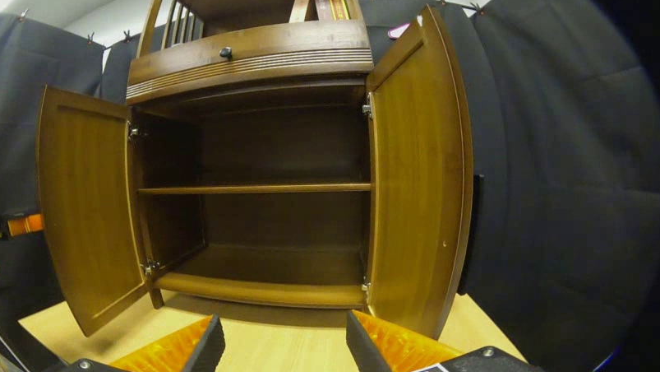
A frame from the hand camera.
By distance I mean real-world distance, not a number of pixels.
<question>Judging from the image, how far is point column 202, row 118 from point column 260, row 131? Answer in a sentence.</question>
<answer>The Euclidean distance from point column 202, row 118 to point column 260, row 131 measures 0.218m.</answer>
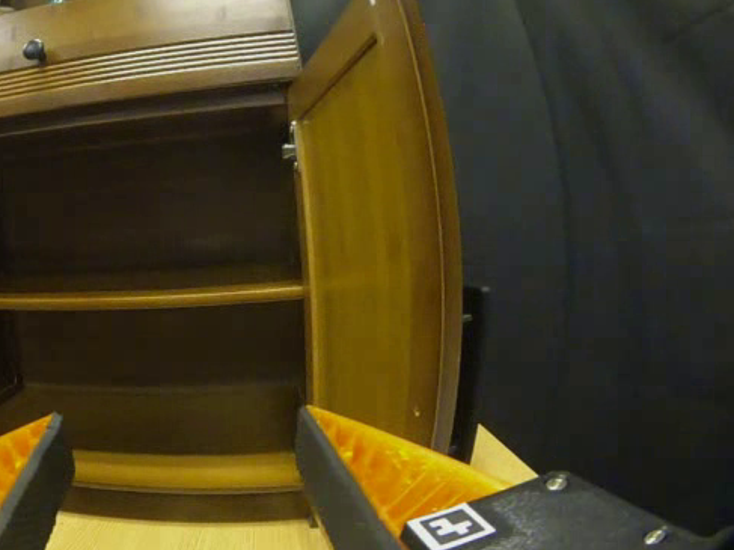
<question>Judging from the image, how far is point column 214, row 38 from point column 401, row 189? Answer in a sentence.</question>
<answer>The Euclidean distance from point column 214, row 38 to point column 401, row 189 measures 0.343m.</answer>
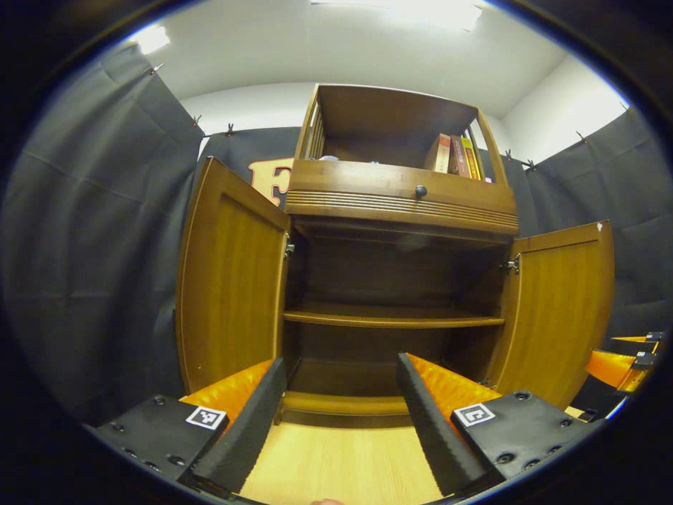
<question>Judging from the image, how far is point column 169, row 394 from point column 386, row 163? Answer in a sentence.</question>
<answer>The Euclidean distance from point column 169, row 394 to point column 386, row 163 measures 1.524m.</answer>
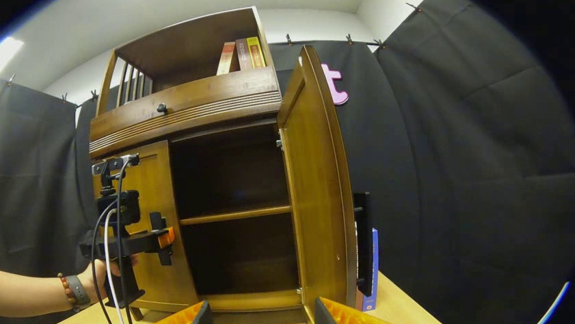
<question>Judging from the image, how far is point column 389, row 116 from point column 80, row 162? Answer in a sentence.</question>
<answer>The Euclidean distance from point column 389, row 116 to point column 80, row 162 measures 1.791m.</answer>
